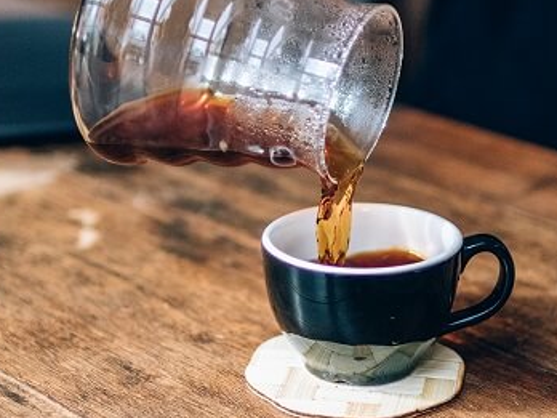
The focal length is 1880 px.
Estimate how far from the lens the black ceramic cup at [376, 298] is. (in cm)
About 84.5 centimetres.

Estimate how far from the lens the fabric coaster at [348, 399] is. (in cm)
About 86.5 centimetres.

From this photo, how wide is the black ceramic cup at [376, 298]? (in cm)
Somewhere near 8.3 centimetres.

